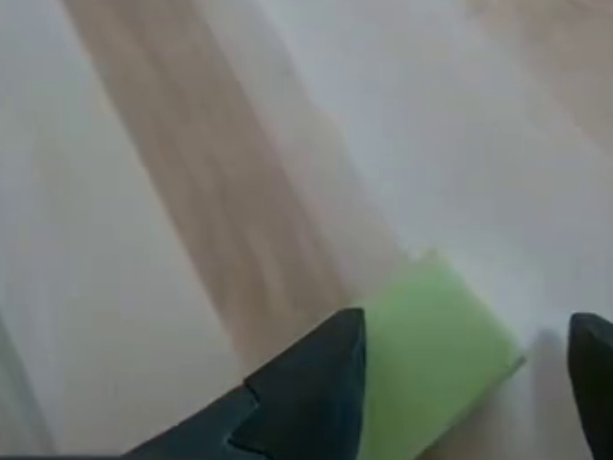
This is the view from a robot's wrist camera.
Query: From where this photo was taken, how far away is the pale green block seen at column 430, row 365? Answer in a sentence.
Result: The distance between the lens and the pale green block seen at column 430, row 365 is 105 mm.
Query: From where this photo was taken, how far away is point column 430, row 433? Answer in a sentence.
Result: The distance between the lens and point column 430, row 433 is 102 mm.
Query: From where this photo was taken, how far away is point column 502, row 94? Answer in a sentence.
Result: The distance between the lens and point column 502, row 94 is 131 mm.
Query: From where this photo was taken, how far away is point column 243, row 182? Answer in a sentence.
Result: The distance between the lens and point column 243, row 182 is 140 mm.
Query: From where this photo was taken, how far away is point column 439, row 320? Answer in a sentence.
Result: The distance between the lens and point column 439, row 320 is 107 mm.
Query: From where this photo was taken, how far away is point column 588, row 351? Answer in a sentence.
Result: The distance between the lens and point column 588, row 351 is 86 mm.
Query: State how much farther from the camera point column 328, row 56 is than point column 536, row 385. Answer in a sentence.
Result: Along the optical axis, point column 328, row 56 is offset behind point column 536, row 385 by 30 mm.
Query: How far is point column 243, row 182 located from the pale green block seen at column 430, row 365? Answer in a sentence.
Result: Measured in 3D, the distance from point column 243, row 182 to the pale green block seen at column 430, row 365 is 62 mm.
